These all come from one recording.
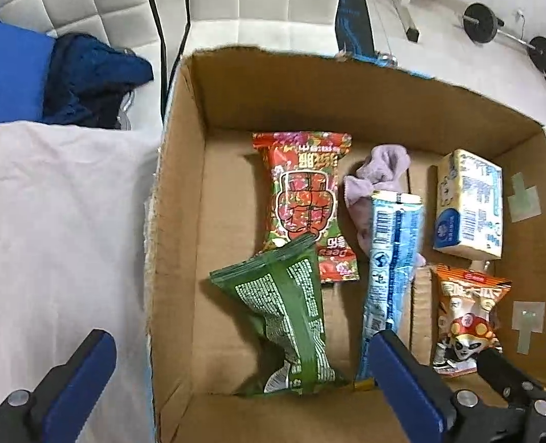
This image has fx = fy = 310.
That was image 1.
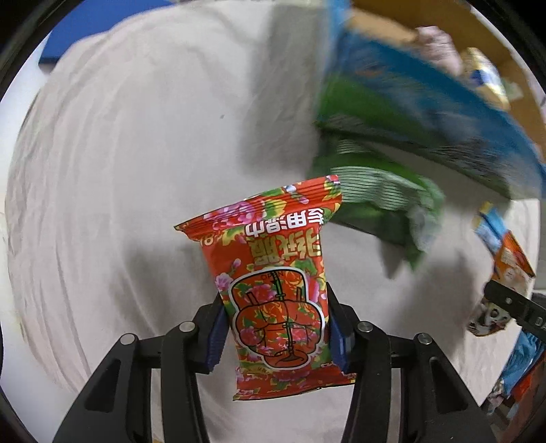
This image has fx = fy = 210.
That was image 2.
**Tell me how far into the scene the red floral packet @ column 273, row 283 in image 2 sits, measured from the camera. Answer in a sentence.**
It's 8 cm away.

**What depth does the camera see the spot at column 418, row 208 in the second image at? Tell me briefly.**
Around 11 cm.

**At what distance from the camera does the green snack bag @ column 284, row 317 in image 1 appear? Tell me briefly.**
Around 20 cm.

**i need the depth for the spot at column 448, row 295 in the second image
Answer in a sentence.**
It's roughly 14 cm from the lens.

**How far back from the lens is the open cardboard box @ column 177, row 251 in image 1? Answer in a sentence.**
It's about 20 cm away.

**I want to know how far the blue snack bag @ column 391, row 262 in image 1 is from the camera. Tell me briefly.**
Roughly 23 cm from the viewpoint.

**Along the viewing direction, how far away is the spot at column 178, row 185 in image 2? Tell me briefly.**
Close to 14 cm.

